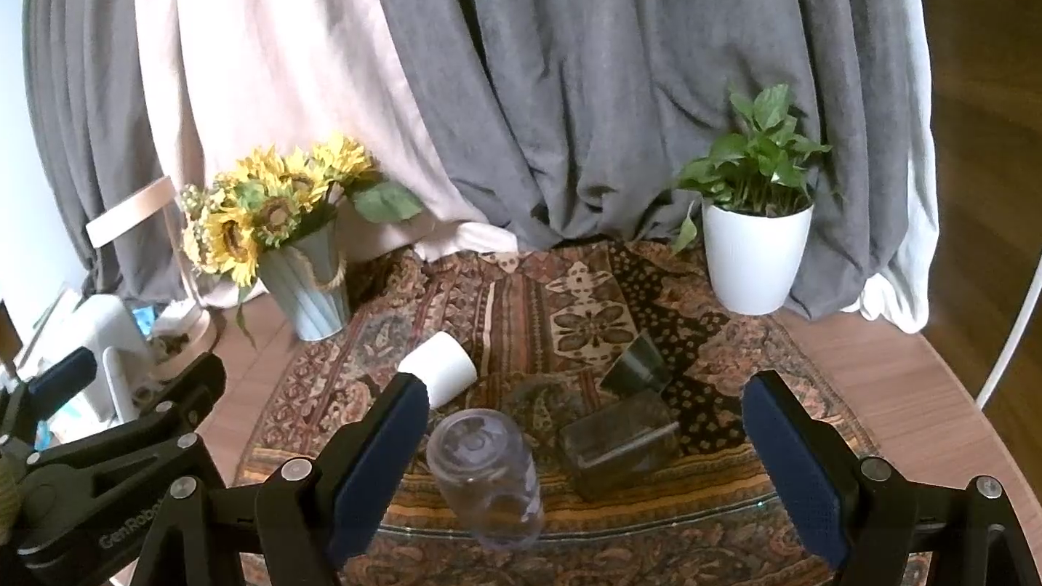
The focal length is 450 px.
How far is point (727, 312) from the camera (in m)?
0.56
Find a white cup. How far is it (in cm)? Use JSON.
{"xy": [446, 370], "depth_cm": 43.5}
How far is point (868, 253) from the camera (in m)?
0.47
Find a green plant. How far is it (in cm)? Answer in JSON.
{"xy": [753, 170], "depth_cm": 46.7}
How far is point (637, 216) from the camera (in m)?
0.61
